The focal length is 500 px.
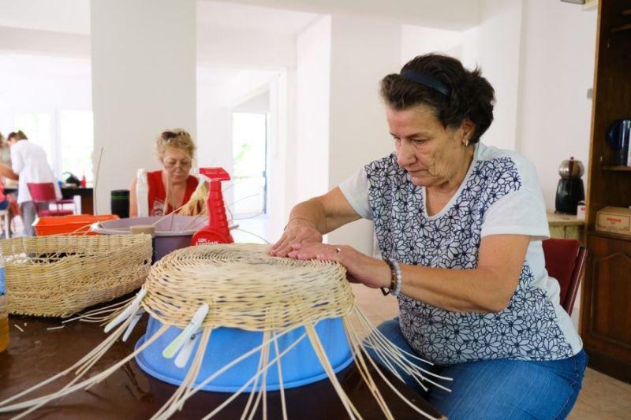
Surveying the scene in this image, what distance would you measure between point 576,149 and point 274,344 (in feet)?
11.5

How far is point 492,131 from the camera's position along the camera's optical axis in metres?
4.40

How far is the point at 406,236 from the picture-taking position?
136 centimetres

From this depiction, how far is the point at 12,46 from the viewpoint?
19.1 ft

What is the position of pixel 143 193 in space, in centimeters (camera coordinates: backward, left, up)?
(-190, 65, 6)

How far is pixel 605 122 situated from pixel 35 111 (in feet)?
32.1

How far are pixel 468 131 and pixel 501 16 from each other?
3.50 meters

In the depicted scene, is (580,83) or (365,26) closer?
(580,83)

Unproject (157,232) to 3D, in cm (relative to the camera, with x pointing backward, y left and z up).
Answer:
(-143, 45, -6)

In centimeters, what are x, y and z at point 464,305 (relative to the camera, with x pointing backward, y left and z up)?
(-104, -31, -20)

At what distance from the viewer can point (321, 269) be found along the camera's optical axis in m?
0.81

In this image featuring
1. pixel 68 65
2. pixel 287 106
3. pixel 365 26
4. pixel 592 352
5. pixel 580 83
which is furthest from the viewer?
pixel 68 65

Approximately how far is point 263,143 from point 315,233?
10407mm

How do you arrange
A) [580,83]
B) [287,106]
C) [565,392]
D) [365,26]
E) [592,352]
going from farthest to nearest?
[287,106] > [365,26] > [580,83] > [592,352] > [565,392]

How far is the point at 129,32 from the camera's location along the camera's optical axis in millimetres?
3539

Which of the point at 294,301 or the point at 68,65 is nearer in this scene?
the point at 294,301

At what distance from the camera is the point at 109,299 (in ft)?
3.76

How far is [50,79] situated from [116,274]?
9.98 m

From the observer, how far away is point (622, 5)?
2.90 metres

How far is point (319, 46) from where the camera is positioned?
5.54 metres

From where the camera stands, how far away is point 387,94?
4.06ft

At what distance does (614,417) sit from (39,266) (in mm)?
2493

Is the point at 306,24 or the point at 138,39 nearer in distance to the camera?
the point at 138,39
